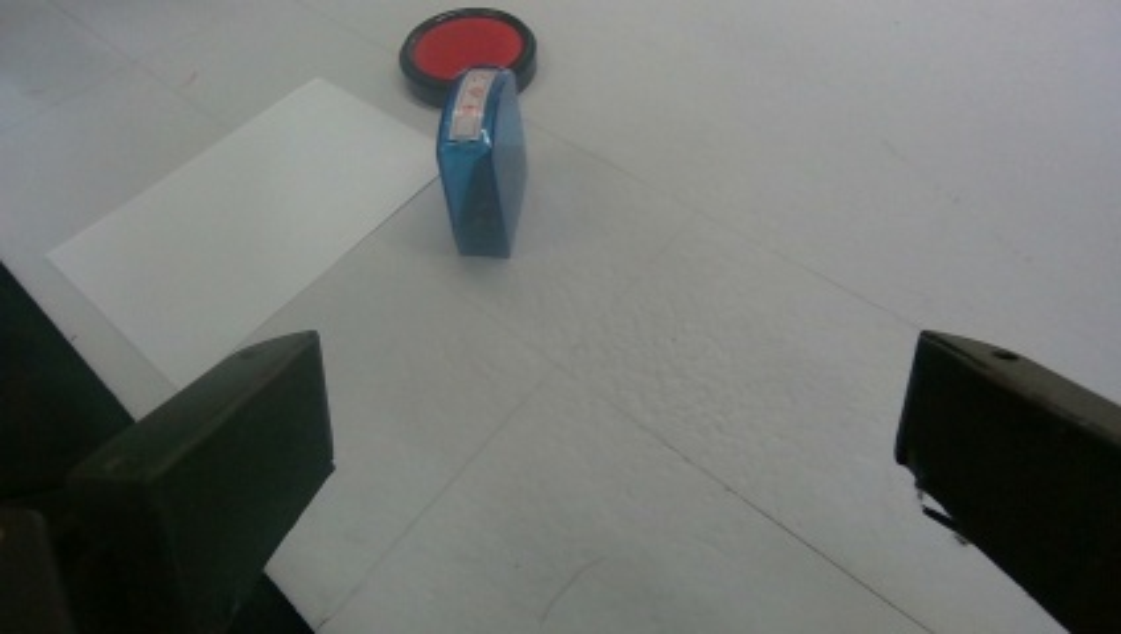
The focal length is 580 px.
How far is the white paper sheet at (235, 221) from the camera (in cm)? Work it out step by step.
Actual span ≈ 14.7 cm
Opposite edges: (116, 323), (371, 106)
Apparent span = √((371 − 116)² + (323 − 106)²) = 335 px
Depth = focal length × actual span / apparent span = 580 × 14.7 / 335 = 25.5 cm
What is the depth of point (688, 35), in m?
0.306
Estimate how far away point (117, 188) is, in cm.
26.3
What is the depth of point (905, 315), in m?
0.208
